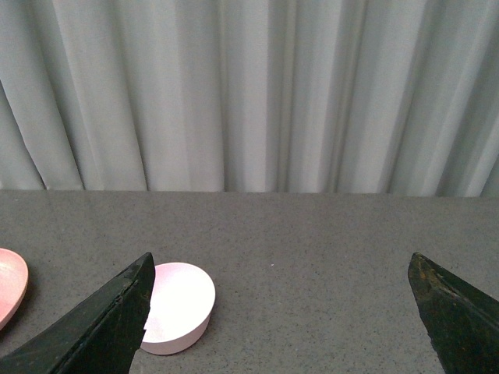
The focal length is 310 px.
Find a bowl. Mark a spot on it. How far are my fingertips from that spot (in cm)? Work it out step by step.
Where the fingertips would meet: pixel (274, 260), depth ≈ 10.0 cm
Bowl: pixel (184, 299), depth ≈ 44.1 cm
Ahead = object depth - fingertip depth = 44.1 - 10.0 = 34.1 cm
Right of the fingertips ≈ -10.1 cm
Down from the fingertips ≈ 13.3 cm
Total distance = √(ahead² + right² + down²) = √(34.1² + (-10.1)² + 13.3²) = 38.0 cm
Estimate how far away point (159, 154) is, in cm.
67.0
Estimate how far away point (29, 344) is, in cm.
6.3
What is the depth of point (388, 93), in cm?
59.9
